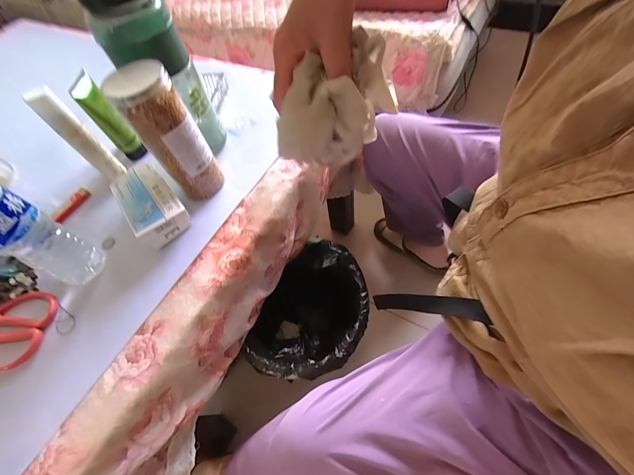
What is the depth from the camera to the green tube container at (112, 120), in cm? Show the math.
Opposite edges: (75, 78), (140, 159)
Physical span parallel to the image plane ≈ 16.9 cm
Span in pixels = √((140 - 75)² + (159 - 78)²) = 104 px
Focal length ≈ 280 px
Distance = focal length × physical span / span in pixels = 280 × 16.9 / 104 = 45.5 cm
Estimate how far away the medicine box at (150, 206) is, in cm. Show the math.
Opposite edges: (124, 172), (173, 240)
Physical span parallel to the image plane ≈ 12.5 cm
Span in pixels = √((173 - 124)² + (240 - 172)²) = 84 px
Distance = focal length × physical span / span in pixels = 280 × 12.5 / 84 = 41.7 cm
